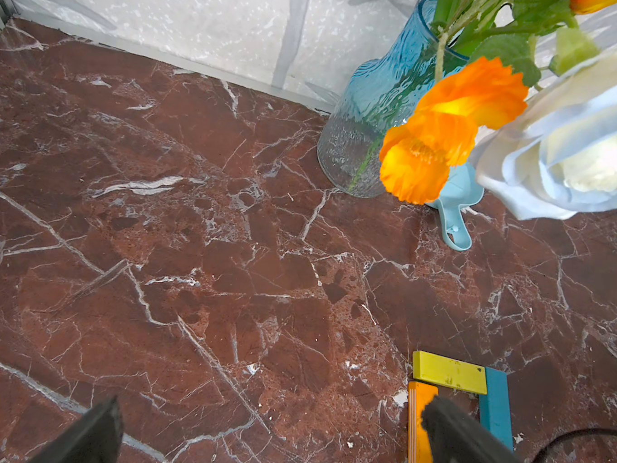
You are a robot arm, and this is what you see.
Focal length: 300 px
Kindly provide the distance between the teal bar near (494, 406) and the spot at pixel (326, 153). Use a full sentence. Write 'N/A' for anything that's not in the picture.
The teal bar near (494, 406) and the spot at pixel (326, 153) sit about 13.8 in from each other.
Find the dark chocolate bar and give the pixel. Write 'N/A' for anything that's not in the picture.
N/A
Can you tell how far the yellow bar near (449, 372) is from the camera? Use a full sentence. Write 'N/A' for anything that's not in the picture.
Judging by eye, the yellow bar near (449, 372) is 14.6 in from the camera.
